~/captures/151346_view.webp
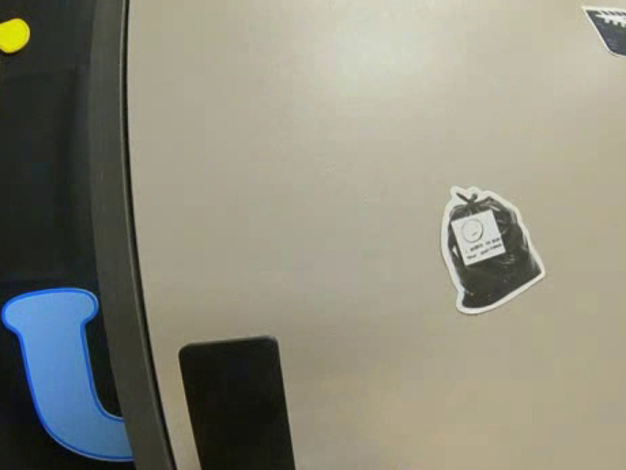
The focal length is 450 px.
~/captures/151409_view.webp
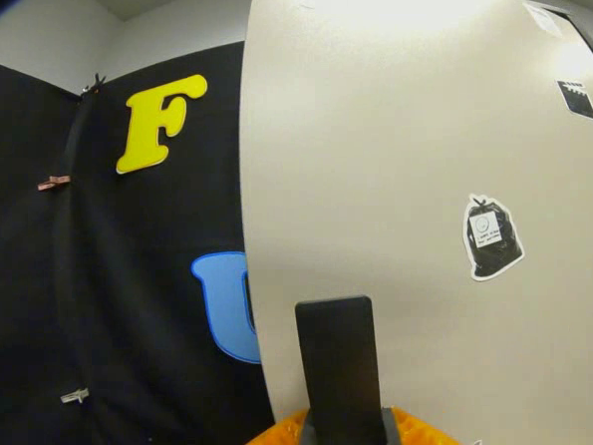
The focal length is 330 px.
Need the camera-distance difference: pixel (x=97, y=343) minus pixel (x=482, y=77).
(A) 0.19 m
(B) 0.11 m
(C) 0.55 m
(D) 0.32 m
(C) 0.55 m
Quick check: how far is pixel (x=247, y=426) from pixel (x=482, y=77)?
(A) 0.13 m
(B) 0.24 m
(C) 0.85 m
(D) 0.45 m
(C) 0.85 m
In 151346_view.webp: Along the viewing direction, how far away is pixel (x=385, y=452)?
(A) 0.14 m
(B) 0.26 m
(A) 0.14 m
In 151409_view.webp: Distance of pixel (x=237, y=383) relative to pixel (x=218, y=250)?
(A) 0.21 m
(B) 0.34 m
(B) 0.34 m
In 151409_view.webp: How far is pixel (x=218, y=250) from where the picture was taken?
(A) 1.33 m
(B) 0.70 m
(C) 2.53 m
(B) 0.70 m
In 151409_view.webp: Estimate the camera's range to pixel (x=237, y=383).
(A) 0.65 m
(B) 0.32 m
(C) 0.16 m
(A) 0.65 m
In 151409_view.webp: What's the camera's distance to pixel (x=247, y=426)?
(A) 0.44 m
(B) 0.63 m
(B) 0.63 m
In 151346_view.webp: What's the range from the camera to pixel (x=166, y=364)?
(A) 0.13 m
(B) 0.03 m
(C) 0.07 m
(A) 0.13 m
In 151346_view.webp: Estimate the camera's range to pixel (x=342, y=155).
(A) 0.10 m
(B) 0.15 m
(B) 0.15 m
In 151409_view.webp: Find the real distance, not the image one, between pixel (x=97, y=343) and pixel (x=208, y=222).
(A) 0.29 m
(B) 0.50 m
(B) 0.50 m
